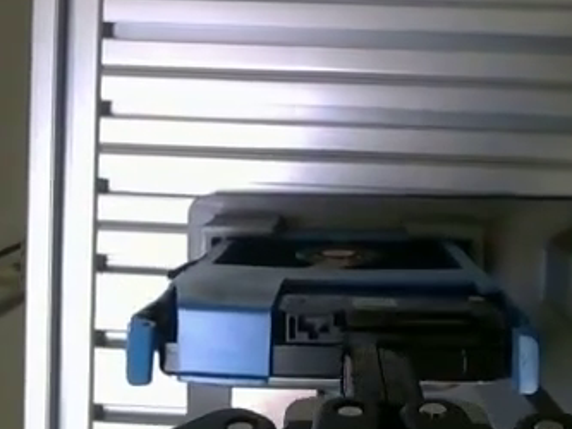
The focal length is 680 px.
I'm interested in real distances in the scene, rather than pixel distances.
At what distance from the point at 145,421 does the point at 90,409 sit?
30 millimetres

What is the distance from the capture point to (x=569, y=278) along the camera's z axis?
29.8cm

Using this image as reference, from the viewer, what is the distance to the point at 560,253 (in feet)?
1.020

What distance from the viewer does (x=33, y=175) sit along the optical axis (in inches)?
13.97

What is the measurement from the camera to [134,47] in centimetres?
34.5

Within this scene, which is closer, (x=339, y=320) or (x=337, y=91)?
(x=339, y=320)

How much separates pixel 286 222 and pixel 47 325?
135 millimetres

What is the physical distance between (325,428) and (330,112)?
9.75 inches

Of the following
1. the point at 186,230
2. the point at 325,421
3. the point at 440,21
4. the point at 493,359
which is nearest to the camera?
the point at 325,421

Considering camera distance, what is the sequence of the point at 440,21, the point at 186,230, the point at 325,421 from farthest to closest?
1. the point at 186,230
2. the point at 440,21
3. the point at 325,421

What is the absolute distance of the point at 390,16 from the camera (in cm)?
33.1

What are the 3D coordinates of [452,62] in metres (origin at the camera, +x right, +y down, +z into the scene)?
(0.083, -0.076, 0.330)

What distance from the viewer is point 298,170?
343mm

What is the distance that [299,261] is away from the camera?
0.271m

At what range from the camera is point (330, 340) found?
19.2 cm

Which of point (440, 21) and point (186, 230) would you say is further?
point (186, 230)

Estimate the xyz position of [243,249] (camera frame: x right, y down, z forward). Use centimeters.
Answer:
(-1.7, 1.4, 28.2)

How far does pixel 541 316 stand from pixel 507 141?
8.8cm

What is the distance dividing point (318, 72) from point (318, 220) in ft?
0.242

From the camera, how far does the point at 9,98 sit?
1177 mm

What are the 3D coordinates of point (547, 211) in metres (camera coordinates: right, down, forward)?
(0.129, -0.001, 0.330)

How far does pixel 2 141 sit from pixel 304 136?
3.222ft

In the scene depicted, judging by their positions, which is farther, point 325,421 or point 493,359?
point 493,359
